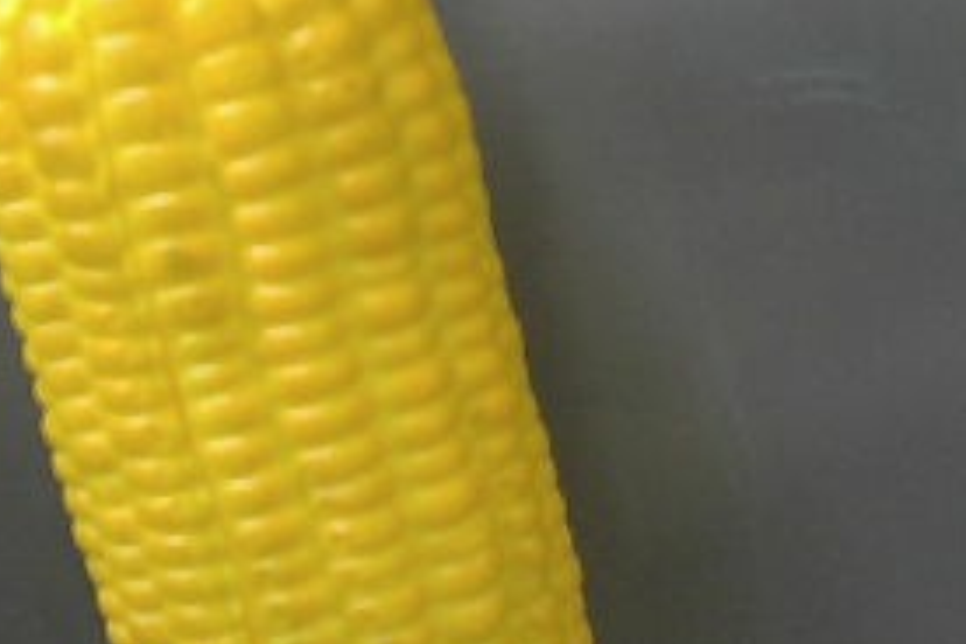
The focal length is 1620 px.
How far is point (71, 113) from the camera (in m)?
0.15
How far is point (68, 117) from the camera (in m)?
0.15
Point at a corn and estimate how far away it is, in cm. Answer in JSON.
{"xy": [218, 117], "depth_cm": 14.5}
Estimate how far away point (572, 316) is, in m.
0.20
